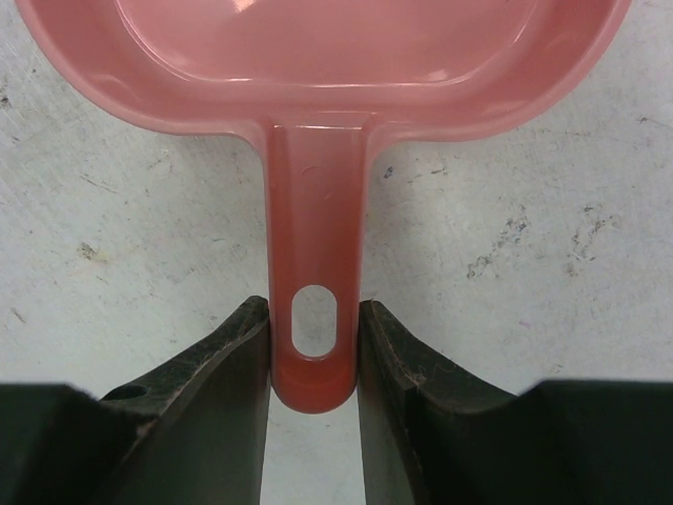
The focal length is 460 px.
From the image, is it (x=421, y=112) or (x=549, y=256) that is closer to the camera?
(x=421, y=112)

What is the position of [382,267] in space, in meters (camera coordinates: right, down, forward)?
(0.017, 0.006, 0.170)

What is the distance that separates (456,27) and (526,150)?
0.05 metres

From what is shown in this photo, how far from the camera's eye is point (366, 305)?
0.13m

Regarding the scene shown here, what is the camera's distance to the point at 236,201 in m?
0.16

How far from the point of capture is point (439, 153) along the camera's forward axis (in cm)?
15.2

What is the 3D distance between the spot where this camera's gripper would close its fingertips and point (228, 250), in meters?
0.04

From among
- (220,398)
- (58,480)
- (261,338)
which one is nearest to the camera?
(58,480)

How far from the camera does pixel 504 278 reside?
0.575 ft

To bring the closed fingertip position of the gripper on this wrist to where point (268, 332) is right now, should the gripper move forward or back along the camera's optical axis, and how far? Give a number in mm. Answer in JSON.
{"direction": "back", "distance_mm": 25}

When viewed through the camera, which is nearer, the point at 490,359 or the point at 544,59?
the point at 544,59

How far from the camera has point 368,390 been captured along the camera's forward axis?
0.10m

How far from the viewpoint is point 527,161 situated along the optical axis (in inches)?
6.11

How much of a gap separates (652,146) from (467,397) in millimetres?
134

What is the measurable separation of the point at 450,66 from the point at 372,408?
0.09 m

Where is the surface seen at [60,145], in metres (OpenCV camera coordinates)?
(-0.089, -0.035, 0.144)

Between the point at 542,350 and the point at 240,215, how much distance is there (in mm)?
135

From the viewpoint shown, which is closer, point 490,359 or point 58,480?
point 58,480

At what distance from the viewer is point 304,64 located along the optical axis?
0.12 metres

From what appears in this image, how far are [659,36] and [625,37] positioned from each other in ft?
0.04

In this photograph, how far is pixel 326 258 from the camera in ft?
0.40

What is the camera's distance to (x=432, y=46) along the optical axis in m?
0.12

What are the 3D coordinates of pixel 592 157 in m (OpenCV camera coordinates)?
(0.086, -0.032, 0.156)

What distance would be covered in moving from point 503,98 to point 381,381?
81 mm

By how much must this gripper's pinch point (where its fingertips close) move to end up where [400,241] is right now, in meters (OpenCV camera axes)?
(0.030, -0.022, 0.017)

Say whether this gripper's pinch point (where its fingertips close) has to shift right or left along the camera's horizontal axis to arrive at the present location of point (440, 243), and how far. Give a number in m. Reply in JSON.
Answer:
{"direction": "right", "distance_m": 0.045}

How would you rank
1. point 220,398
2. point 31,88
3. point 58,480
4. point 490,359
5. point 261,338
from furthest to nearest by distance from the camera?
1. point 490,359
2. point 31,88
3. point 261,338
4. point 220,398
5. point 58,480
